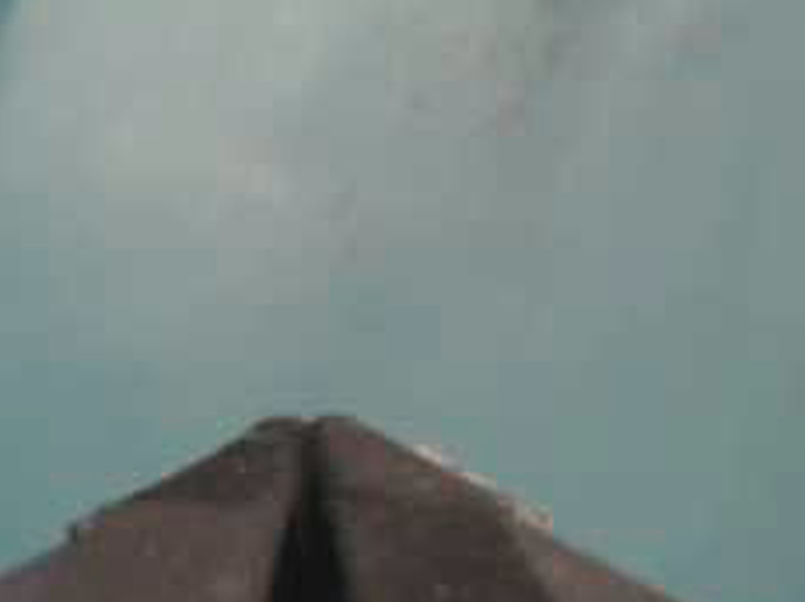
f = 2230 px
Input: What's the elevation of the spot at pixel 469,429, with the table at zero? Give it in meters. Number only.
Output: 0.000
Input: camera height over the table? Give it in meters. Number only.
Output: 0.289
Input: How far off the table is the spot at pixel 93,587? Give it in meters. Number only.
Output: 0.208
